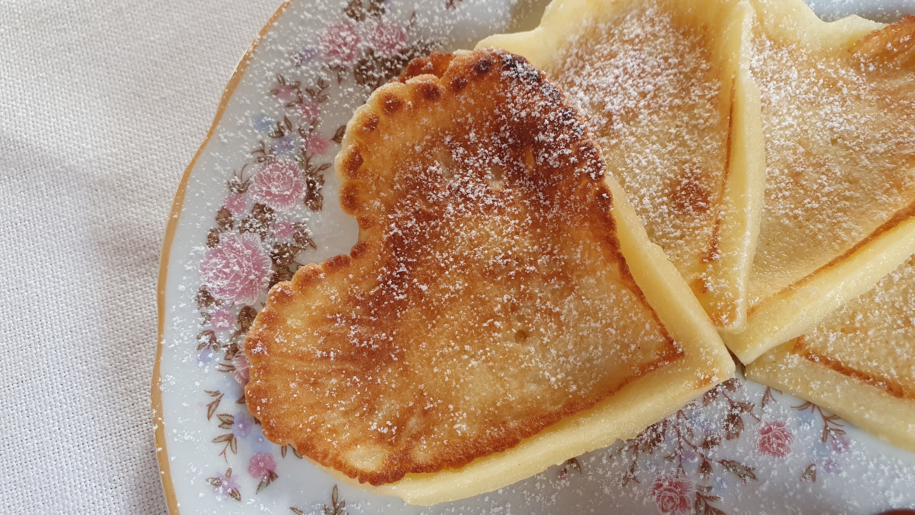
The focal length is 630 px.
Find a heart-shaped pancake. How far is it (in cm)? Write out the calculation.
Position in the image: (465, 288)
Edges: (315, 460), (589, 141)
Apparent size = √((589 - 315)² + (460 - 141)²) = 421 px
Actual size ≈ 8.5 cm
Depth = focal length × actual size / apparent size = 630 × 8.5 / 421 = 12.7 cm
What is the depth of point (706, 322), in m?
0.115
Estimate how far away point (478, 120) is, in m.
0.131
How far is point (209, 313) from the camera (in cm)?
13.9
